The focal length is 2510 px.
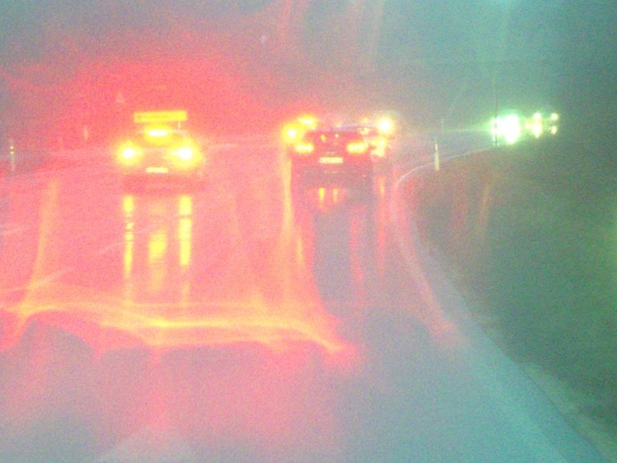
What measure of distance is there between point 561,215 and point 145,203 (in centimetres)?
4223

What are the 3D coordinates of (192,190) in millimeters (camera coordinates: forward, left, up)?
(58251, 2690, 955)

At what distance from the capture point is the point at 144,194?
2292 inches

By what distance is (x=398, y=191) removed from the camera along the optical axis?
5315 cm

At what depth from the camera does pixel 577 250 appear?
16.2 metres

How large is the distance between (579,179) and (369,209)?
36934mm

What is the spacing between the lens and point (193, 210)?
5819cm

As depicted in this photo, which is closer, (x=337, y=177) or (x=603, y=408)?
(x=603, y=408)

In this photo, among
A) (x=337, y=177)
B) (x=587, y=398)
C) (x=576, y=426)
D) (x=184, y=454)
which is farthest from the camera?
(x=337, y=177)

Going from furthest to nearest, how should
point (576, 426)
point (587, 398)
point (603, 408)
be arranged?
point (587, 398) > point (603, 408) > point (576, 426)

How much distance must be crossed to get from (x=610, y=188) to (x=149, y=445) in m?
5.25

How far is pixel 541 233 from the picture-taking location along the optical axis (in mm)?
16271

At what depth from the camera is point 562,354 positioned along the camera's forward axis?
17389 mm

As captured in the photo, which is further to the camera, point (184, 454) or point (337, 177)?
point (337, 177)

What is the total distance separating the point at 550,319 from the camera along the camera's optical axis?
19674 millimetres

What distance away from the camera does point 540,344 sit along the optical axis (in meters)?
16.1

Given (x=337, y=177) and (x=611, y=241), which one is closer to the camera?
(x=611, y=241)

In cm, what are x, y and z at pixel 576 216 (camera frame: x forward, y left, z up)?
(1627, -174, 10)

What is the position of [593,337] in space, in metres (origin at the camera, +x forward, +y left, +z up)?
(16.29, -1.84, -0.68)

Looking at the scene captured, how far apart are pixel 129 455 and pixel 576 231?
5.42 m

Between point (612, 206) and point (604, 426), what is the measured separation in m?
3.16

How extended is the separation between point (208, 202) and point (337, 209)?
5.88 meters

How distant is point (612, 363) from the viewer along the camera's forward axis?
16.1 m
